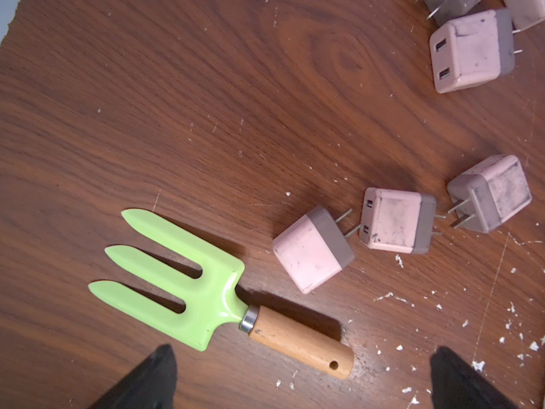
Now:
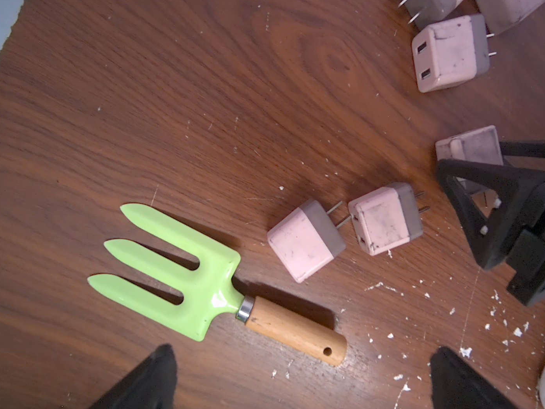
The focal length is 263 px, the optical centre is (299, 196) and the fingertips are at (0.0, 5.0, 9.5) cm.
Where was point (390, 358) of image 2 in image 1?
[399, 370]
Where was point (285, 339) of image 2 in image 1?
[290, 352]
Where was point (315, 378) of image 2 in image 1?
[320, 389]
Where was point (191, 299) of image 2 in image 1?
[193, 308]
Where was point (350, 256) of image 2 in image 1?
[358, 265]
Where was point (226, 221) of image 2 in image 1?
[230, 228]
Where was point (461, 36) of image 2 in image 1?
[485, 33]
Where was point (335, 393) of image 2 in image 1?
[341, 405]
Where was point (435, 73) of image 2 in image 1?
[455, 73]
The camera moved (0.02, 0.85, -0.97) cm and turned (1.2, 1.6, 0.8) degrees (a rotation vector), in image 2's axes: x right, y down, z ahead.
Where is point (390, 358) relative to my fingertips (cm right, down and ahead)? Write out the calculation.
In image 1: (399, 370)
Lens distortion: small
Corrected for the turn = (399, 370) rotated by (-1.2, -1.6, -0.8) degrees = (394, 375)
Parallax in y = 375 - 358 = 17 px
Pixels from centre = 375 - 196 = 179 px
Depth = (focal length · move down - pixels from centre · move ahead) / parallax = (263 · 0.85 - 179 · (-0.97)) / 17 = (223.55 - (-173.63)) / 17 = 397.18 / 17 = 23.4 cm
Right of the camera ≈ 8.1 cm
Down from the camera ≈ 13.4 cm
Offset = (right, down, depth) - fingertips = (8.1, 13.4, 23.4) - (0.0, 5.0, 9.5) = (8.1, 8.4, 13.9) cm
Between the fingers? no
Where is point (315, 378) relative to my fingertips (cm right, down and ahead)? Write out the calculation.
In image 1: (320, 389)
Lens distortion: small
Corrected for the turn = (320, 389) rotated by (-1.2, -1.6, -0.8) degrees = (316, 397)
Parallax in y = 397 - 378 = 19 px
Pixels from centre = 397 - 196 = 201 px
Depth = (focal length · move down - pixels from centre · move ahead) / parallax = (263 · 0.85 - 201 · (-0.97)) / 19 = (223.55 - (-194.97)) / 19 = 418.52 / 19 = 22.0 cm
Right of the camera ≈ 1.3 cm
Down from the camera ≈ 14.1 cm
Offset = (right, down, depth) - fingertips = (1.3, 14.1, 22.0) - (0.0, 5.0, 9.5) = (1.3, 9.1, 12.5) cm
Between the fingers? no
